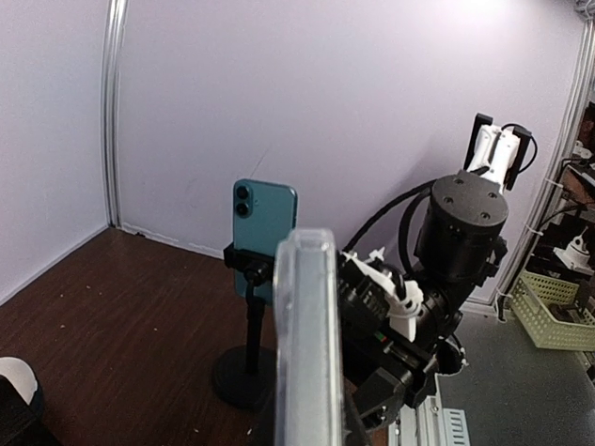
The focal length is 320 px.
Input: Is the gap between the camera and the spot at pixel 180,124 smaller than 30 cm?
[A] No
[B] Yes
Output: [A] No
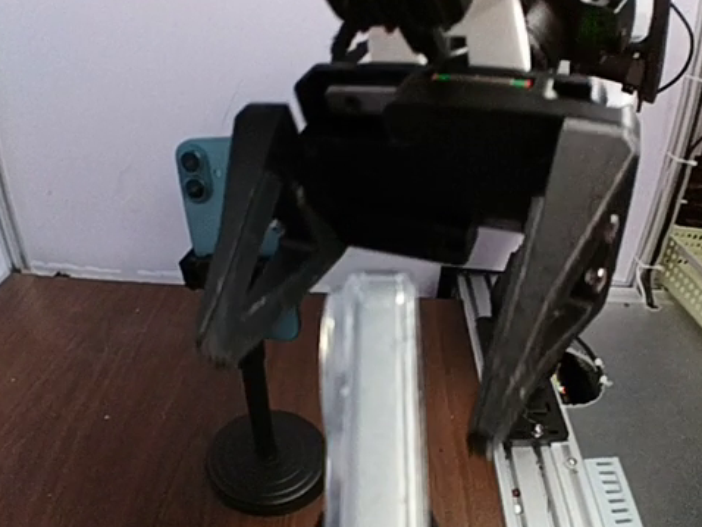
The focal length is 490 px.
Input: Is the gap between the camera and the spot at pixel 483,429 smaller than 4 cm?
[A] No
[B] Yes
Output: [A] No
